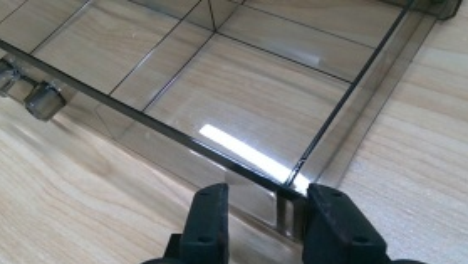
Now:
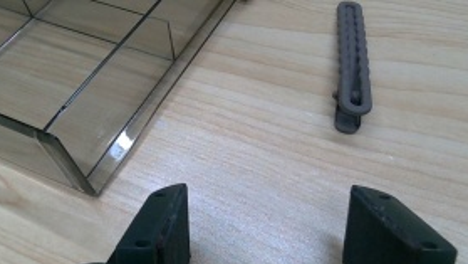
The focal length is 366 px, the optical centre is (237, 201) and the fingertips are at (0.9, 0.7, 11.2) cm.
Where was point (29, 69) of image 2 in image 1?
[211, 91]
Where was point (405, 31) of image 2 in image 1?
out of view
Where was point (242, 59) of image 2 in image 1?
[445, 94]
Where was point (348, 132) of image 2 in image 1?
out of view
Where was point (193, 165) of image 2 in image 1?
[399, 221]
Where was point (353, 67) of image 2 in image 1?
out of view
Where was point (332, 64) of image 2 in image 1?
out of view
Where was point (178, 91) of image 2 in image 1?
[375, 129]
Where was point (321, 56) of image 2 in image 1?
out of view
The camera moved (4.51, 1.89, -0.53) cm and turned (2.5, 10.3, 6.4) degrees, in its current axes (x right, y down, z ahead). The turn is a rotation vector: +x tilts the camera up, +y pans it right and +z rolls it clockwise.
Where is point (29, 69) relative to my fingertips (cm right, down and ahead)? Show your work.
Same point in image 1: (211, 91)
Lens distortion: small
Without the rotation = (211, 91) rotated by (-2.5, -10.3, -6.4) degrees = (132, 112)
Shift in x = 132 − 29 = 103 px
Pixels from centre = 132 − 237 = -105 px
Depth = (focal length × move right − pixels from centre × move ahead) / shift = (366 × 4.51 − (-105) × (-0.53)) / 103 = (1650.66 − 55.65) / 103 = 1595.01 / 103 = 15.5 cm
Right of the camera ≈ -9.0 cm
Down from the camera ≈ -5.6 cm
Offset = (right, down, depth) − fingertips = (-9.0, -5.6, 15.5) − (0.9, 0.7, 11.2) = (-9.9, -6.3, 4.3) cm
If I closed now, would that point be between the fingertips? no
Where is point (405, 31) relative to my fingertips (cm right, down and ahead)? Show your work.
Same point in image 1: out of view, so can't triangulate
Depth ≈ 16.2 cm
Right of the camera = (x − centre x) × depth / focal length = (405 − 237) × 16.2 / 366 = 7.4 cm
Down from the camera = (y − centre y) × depth / focal length = (31 − 201) × 16.2 / 366 = -7.5 cm
Offset = (right, down, depth) − fingertips = (7.4, -7.5, 16.2) − (0.9, 0.7, 11.2) = (6.5, -8.2, 5.0) cm
If I closed now, would that point be between the fingertips? no
